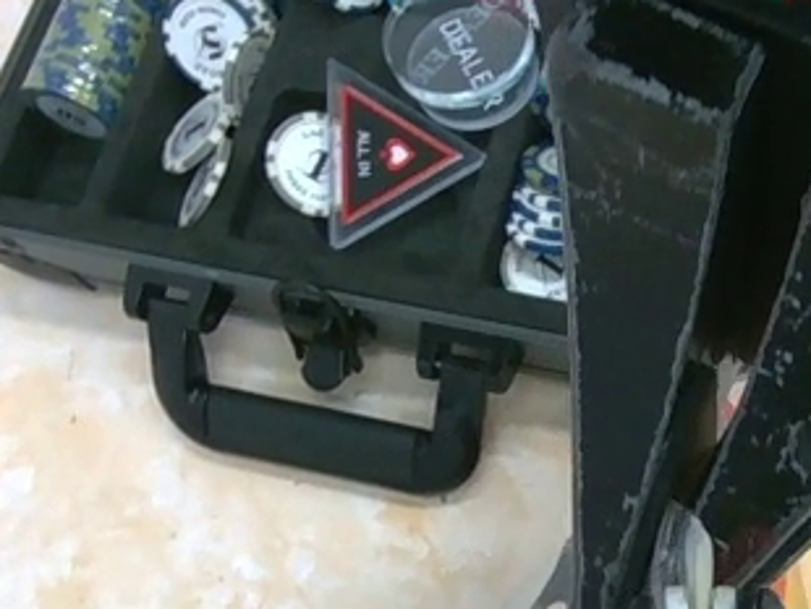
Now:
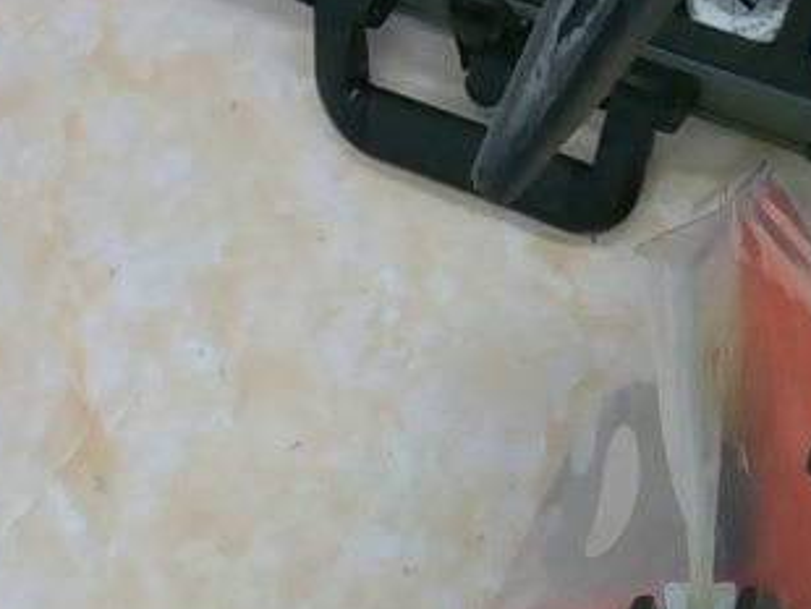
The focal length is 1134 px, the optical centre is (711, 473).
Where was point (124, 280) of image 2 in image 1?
out of view
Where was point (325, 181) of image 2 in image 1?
[172, 480]
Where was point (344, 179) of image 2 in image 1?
[190, 474]
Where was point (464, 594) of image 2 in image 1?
out of view
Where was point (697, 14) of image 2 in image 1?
[511, 284]
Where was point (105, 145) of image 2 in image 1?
out of view
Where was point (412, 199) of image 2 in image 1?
[260, 486]
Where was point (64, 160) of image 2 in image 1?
out of view
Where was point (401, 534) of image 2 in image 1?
out of view
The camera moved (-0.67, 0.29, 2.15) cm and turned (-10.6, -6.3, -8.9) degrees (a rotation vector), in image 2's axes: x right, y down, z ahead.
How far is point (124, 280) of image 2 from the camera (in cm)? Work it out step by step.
Same point in image 1: out of view, so can't triangulate
Depth by eye: about 45.8 cm
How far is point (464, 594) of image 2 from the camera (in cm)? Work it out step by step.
Same point in image 1: out of view, so can't triangulate
Depth by eye: about 42.4 cm
